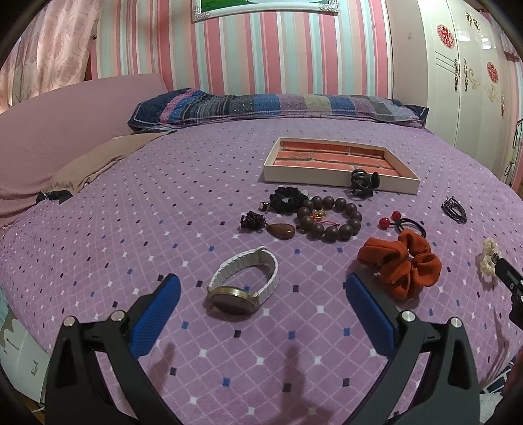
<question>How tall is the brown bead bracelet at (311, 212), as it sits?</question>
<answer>1.5 cm</answer>
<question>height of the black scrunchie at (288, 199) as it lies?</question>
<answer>1.8 cm</answer>
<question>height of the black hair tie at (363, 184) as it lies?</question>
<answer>3.9 cm</answer>
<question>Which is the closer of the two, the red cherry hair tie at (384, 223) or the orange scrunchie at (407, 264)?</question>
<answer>the orange scrunchie</answer>
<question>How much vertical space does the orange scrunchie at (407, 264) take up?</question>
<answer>5.5 cm</answer>
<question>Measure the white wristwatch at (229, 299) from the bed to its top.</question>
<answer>2.6 cm</answer>
